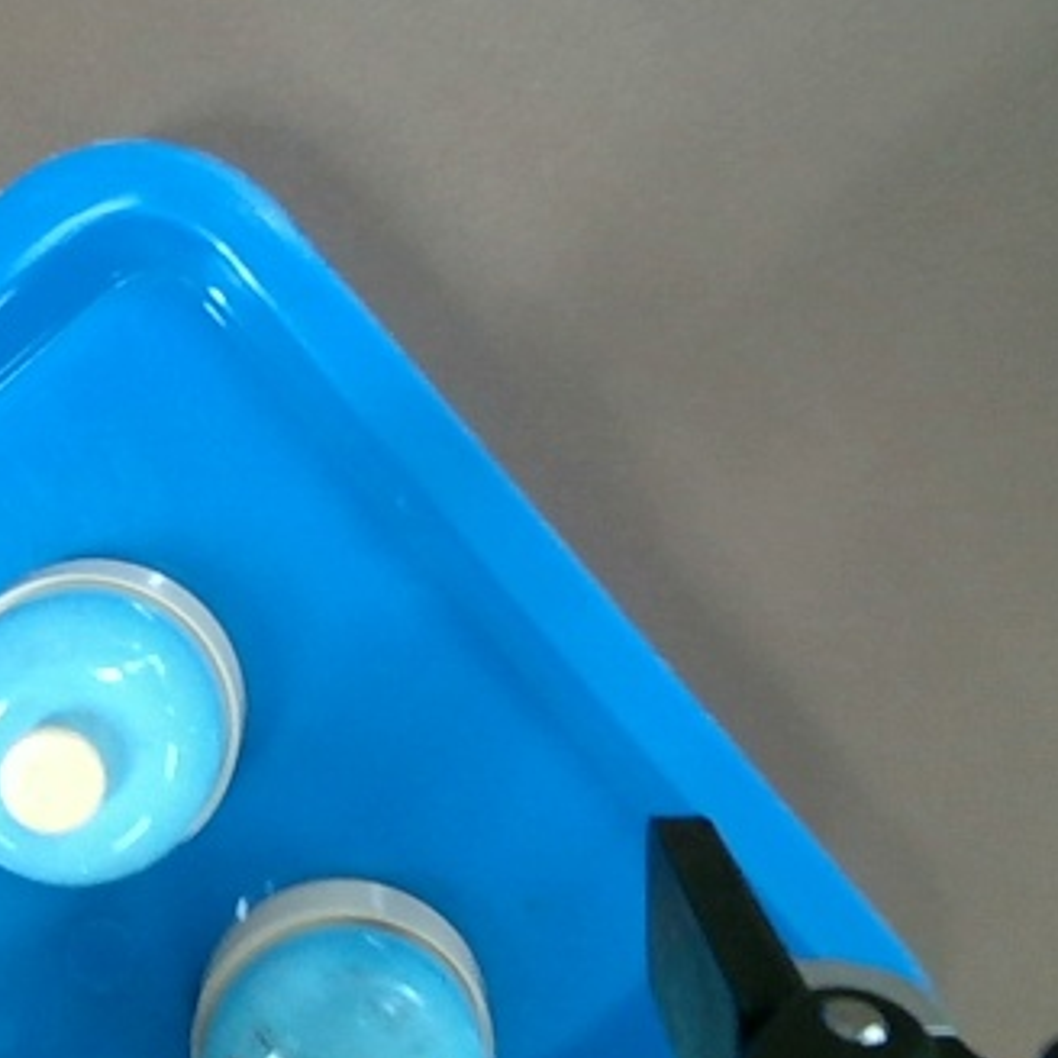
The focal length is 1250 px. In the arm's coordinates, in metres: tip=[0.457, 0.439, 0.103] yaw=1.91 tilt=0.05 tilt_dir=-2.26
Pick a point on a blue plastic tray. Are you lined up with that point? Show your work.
Blue plastic tray: pixel (130, 369)
Where the gripper would land: (321, 631)
Gap right in the image ≈ -0.039 m
Gap up in the image ≈ 0.056 m
Image right, in the arm's axes = (cos(yaw), sin(yaw)) = (cos(1.91), sin(1.91)) = (-0.333, 0.943)
Image up, in the arm's axes = (-sin(yaw), cos(yaw)) = (-0.943, -0.333)
Move = gap right × image right + gap up × image up = -0.039 × (-0.333, 0.943) + 0.056 × (-0.943, -0.333) = (-0.040, -0.055) m
Target = tip + move = (0.457, 0.439) + (-0.040, -0.055) = (0.417, 0.384) m
Distance to move = √((-0.040)² + (-0.055)²) = 0.068 m
Lined up (within 0.02 m)? 0.068 ≥ 0.02, so no
